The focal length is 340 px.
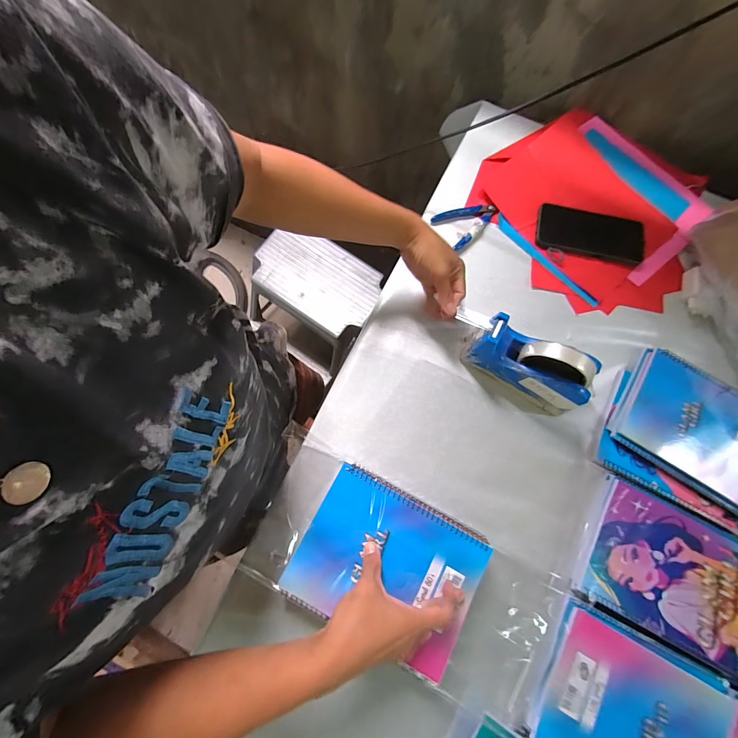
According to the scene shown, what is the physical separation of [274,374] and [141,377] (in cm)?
28.8

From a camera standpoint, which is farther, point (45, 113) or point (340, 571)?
point (340, 571)

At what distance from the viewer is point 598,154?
1.949 feet

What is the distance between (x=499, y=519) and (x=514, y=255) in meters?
0.403

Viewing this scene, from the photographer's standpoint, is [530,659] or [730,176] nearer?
[530,659]

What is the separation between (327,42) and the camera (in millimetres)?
772

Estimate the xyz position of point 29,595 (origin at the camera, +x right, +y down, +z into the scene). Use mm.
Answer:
(-155, 104, 154)

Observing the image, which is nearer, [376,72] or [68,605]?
[68,605]

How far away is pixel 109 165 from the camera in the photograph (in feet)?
0.510

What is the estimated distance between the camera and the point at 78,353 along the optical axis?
0.158m

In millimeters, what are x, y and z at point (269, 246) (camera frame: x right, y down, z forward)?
(-293, -360, 988)

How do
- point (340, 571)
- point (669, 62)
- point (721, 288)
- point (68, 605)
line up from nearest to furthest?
point (68, 605), point (340, 571), point (721, 288), point (669, 62)

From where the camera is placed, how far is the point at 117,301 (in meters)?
0.167

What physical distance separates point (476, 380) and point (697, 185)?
555mm

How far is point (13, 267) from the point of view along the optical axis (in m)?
0.130

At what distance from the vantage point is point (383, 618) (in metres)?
0.308

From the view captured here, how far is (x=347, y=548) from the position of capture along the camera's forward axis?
382 mm

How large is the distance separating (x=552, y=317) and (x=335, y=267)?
25.27 inches

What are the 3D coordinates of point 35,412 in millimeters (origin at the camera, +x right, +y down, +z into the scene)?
(-141, 19, 143)

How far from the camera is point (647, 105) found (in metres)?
0.597

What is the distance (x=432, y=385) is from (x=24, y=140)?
43.8 centimetres

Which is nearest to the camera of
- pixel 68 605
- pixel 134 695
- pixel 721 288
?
pixel 68 605

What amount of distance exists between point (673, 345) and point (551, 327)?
19.3 centimetres
